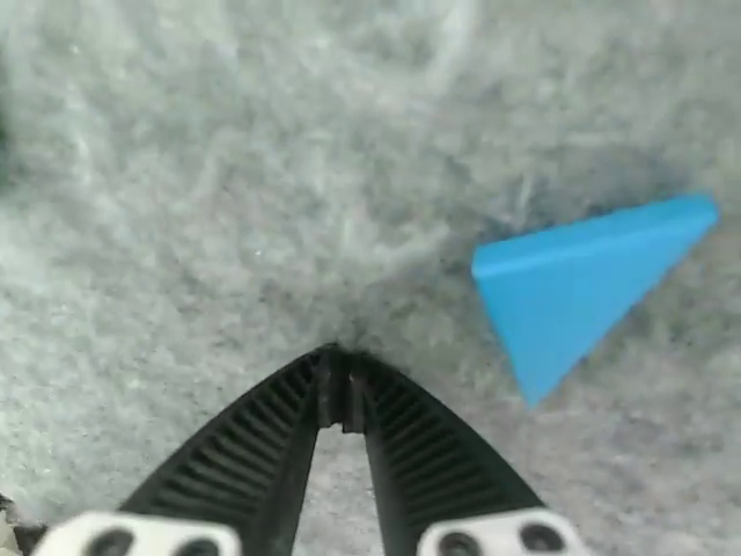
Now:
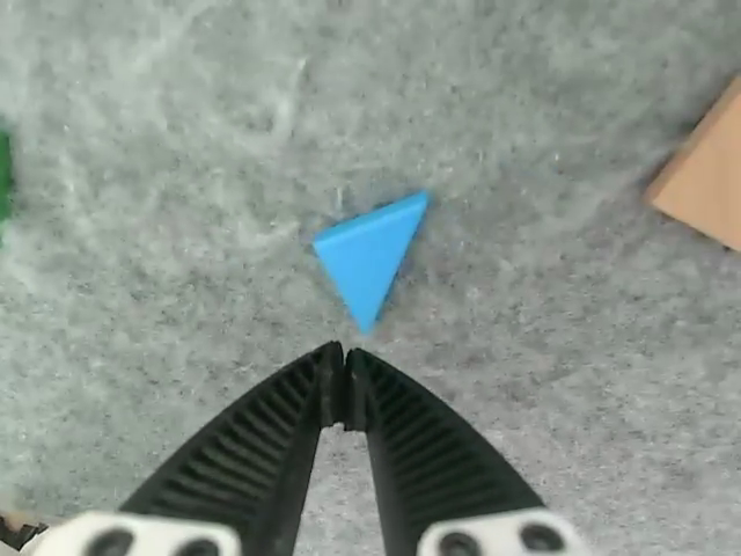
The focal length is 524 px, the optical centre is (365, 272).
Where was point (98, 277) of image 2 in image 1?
[132, 279]
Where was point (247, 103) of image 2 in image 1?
[383, 11]
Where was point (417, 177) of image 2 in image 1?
[685, 166]
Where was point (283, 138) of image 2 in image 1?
[442, 79]
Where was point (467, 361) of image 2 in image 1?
[676, 449]
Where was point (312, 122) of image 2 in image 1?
[503, 50]
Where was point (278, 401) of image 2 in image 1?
on the gripper
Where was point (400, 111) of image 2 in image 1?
[691, 36]
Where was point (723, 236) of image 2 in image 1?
out of view
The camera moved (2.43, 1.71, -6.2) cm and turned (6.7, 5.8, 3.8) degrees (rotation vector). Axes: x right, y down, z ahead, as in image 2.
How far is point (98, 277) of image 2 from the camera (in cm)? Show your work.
Same point in image 1: (132, 279)
Lens distortion: small
Corrected for the turn = (132, 279) rotated by (-6.7, -5.8, -3.8) degrees = (65, 361)
Parallax in y = 361 - 277 = 84 px
Pixels from centre = 361 - 272 = 89 px
Depth = (focal length × move down - pixels from centre × move ahead) / parallax = (524 × 1.71 - 89 × (-6.2)) / 84 = (896.04 - (-551.8)) / 84 = 1447.84 / 84 = 17.2 cm
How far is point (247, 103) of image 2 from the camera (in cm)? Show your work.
Same point in image 1: (383, 11)
Lens distortion: small
Corrected for the turn = (383, 11) rotated by (-6.7, -5.8, -3.8) degrees = (316, 84)
Parallax in x = 316 - 247 = 69 px
Pixels from centre = 316 - 365 = -49 px
Depth = (focal length × move right - pixels from centre × move ahead) / parallax = (524 × 2.43 - (-49) × (-6.2)) / 69 = (1273.32 - 303.8) / 69 = 969.52 / 69 = 14.1 cm
